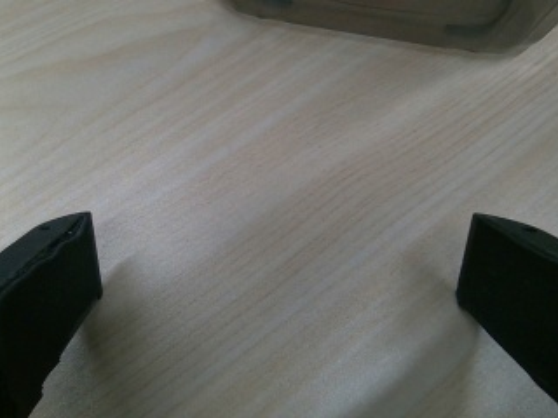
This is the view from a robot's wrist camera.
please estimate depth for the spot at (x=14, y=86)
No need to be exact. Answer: 5 inches
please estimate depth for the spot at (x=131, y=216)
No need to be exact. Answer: 4 inches
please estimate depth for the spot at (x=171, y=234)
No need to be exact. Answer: 4 inches
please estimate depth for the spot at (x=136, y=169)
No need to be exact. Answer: 4 inches
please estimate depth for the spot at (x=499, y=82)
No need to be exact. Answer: 5 inches
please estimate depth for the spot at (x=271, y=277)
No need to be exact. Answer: 4 inches
